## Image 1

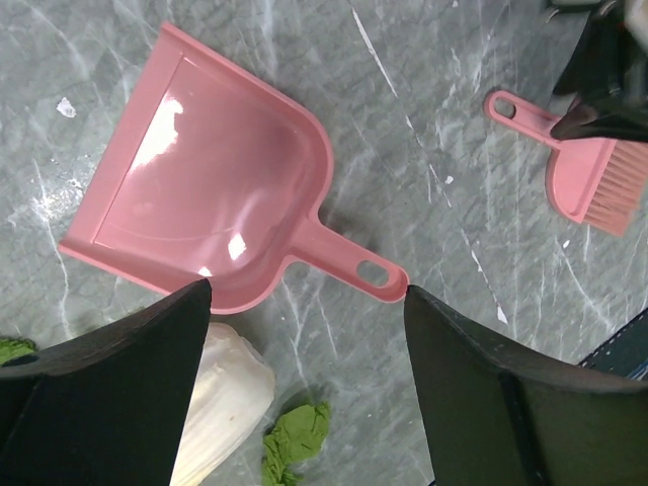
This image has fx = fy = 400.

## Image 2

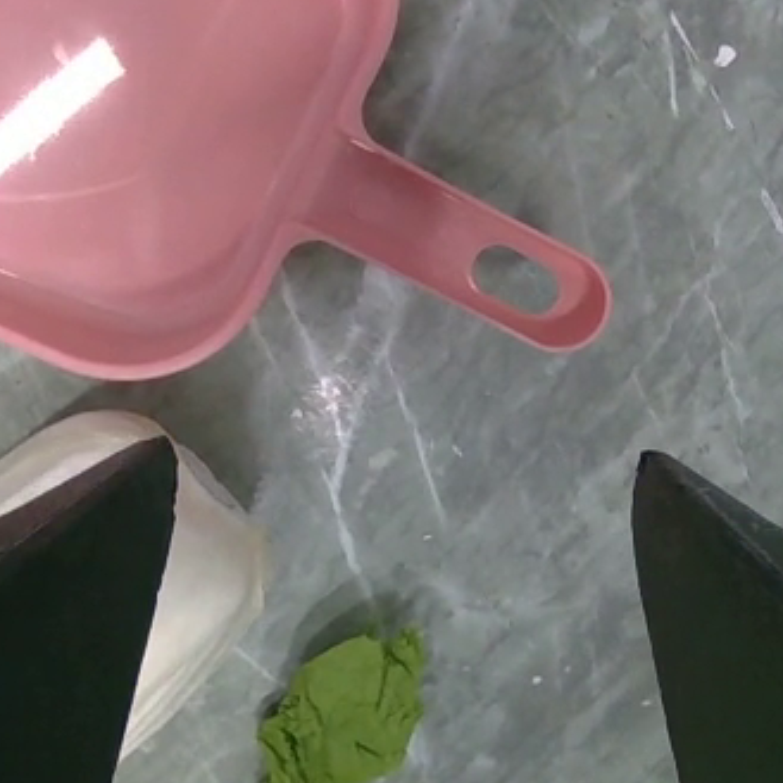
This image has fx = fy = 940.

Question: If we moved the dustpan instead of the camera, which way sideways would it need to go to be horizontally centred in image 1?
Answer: right

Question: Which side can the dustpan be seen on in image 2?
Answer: left

